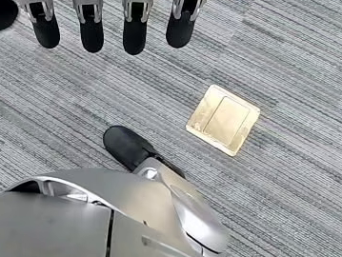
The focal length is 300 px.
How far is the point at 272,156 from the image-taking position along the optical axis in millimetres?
621

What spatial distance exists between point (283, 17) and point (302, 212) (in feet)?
1.240

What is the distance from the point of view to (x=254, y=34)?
0.642m

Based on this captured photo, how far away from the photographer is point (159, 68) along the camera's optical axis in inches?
24.12

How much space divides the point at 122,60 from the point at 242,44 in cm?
24.2

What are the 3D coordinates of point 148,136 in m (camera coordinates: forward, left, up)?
(0.597, 0.045, -0.016)

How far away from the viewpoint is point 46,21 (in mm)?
177

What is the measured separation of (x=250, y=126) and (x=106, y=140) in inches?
10.87

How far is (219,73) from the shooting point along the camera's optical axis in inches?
24.67

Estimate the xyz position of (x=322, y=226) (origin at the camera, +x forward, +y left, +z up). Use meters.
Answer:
(0.619, -0.269, -0.177)

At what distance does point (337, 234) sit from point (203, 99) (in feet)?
1.117

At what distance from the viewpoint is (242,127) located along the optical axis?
0.617m

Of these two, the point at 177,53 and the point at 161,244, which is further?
the point at 177,53

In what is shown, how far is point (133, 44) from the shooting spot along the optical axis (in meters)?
0.185

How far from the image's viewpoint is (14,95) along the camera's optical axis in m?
0.576

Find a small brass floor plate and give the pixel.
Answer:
[224,119]

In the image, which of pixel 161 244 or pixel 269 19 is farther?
pixel 269 19
